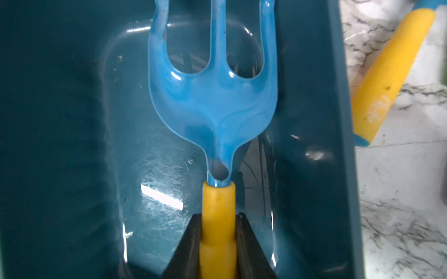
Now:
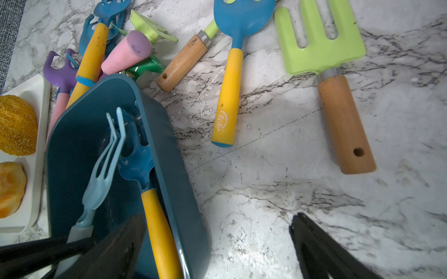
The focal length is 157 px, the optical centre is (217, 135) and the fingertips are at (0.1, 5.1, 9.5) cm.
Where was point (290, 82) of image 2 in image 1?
[436, 94]
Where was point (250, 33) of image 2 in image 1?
out of view
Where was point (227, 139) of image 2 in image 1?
[372, 137]
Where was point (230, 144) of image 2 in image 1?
[368, 145]
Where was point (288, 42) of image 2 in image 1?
out of view
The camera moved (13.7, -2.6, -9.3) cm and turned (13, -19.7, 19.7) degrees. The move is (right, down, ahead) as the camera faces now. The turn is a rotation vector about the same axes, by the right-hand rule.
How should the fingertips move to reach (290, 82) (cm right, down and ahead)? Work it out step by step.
In image 1: (436, 94)
Lens distortion: small
With the camera's turn undone = (436, 94) rotated by (-13, 19.7, -19.7) degrees = (626, -24)
Disparity in x = 626 - 290 = 336 px
Pixels from centre = 626 - 217 = 409 px
Depth = (focal length * move right - pixels from centre * move ahead) / disparity = (157 * 13.7 - 409 * (-9.3)) / 336 = (2150.9 - (-3803.7)) / 336 = 5954.6 / 336 = 17.7 cm
Right of the camera: about 8.2 cm
Down from the camera: about -5.6 cm
From the fingertips = (right, down, depth) - fingertips = (8.2, -5.6, 17.7) - (0.1, 5.1, 9.5) = (8.1, -10.7, 8.2) cm
Between the fingers? no
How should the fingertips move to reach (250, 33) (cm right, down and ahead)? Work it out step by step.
In image 1: out of view, so can't triangulate
Estimated depth: about 18.2 cm
Right of the camera: about 3.8 cm
Down from the camera: about -11.0 cm
From the fingertips = (right, down, depth) - fingertips = (3.8, -11.0, 18.2) - (0.1, 5.1, 9.5) = (3.7, -16.1, 8.7) cm
Between the fingers? no
